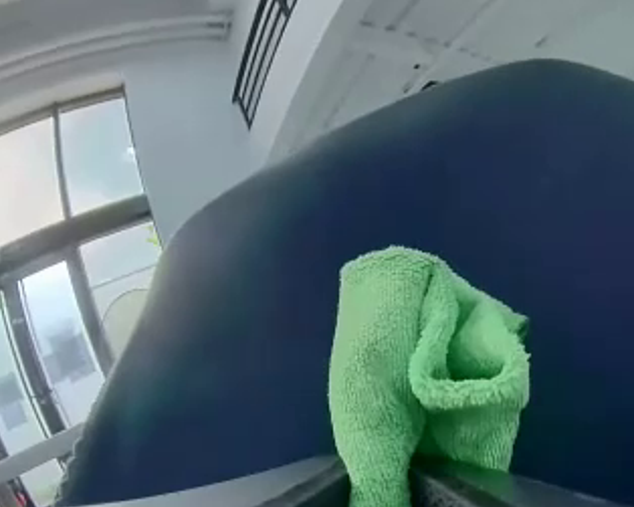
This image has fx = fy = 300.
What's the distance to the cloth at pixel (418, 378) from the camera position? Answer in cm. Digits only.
7
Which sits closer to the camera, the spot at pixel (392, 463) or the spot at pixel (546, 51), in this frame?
spot at pixel (392, 463)
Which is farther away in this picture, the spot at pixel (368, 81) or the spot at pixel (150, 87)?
spot at pixel (150, 87)
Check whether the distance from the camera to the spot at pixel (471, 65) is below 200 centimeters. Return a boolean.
False
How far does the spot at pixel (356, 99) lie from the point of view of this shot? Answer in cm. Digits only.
308
